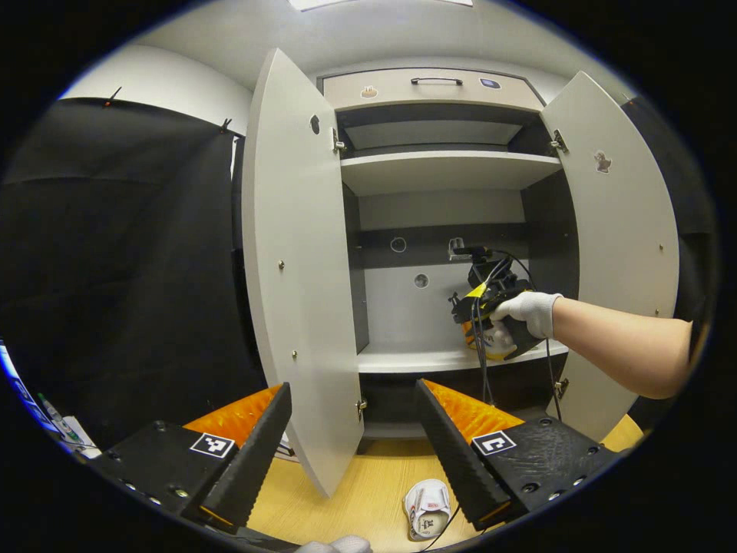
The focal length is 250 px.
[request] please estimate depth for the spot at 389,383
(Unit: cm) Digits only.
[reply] 63.8
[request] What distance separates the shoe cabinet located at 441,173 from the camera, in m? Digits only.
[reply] 0.479
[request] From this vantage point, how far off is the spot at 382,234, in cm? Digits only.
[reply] 67.3
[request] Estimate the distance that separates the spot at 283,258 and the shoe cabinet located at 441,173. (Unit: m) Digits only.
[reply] 0.427
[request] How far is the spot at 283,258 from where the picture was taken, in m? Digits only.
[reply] 0.216
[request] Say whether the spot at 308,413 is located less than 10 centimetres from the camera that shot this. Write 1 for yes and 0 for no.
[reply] 0
